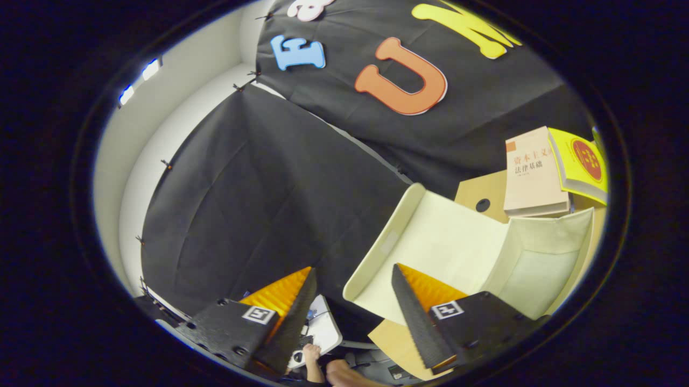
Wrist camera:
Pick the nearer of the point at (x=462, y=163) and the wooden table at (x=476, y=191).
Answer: the wooden table at (x=476, y=191)
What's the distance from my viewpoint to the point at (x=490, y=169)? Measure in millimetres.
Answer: about 524 millimetres
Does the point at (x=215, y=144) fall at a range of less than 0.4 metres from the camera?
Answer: no
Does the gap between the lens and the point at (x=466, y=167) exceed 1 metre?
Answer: no
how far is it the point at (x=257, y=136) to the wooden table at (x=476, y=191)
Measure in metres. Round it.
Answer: about 1.05 metres
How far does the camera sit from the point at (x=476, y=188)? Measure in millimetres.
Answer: about 537 millimetres
